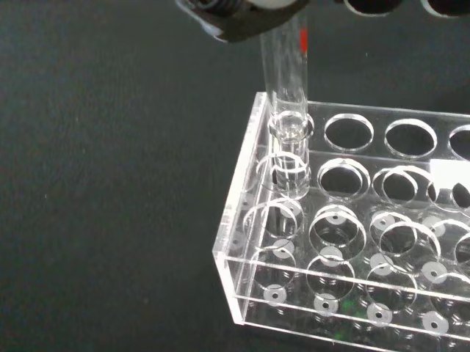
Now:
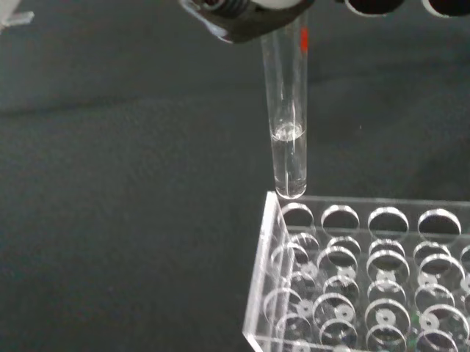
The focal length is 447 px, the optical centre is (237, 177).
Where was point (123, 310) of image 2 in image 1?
[60, 227]
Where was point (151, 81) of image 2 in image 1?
out of view
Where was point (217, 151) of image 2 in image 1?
[197, 66]
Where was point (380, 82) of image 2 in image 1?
[391, 17]
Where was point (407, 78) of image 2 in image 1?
[422, 17]
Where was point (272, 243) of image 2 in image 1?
[261, 149]
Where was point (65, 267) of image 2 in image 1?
out of view
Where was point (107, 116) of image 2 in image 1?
[70, 14]
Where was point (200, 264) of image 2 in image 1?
[161, 185]
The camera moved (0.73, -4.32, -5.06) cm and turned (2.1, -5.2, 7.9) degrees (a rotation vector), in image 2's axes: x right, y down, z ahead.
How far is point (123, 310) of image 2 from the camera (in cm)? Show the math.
In image 1: (60, 227)
Lens distortion: small
With the camera's turn undone = (60, 227) rotated by (-2.1, 5.2, -7.9) degrees = (114, 262)
Parallax in y = 262 - 310 = -48 px
Pixels from centre = 262 - 177 = 85 px
Depth = (focal length * move down - pixels from centre * move ahead) / parallax = (447 * (-4.32) - 85 * (-5.06)) / (-48) = (-1931.04 - (-430.1)) / (-48) = -1500.94 / (-48) = 31.3 cm
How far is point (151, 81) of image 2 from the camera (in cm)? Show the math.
In image 1: out of view, so can't triangulate
Depth by eye ~ 45.3 cm
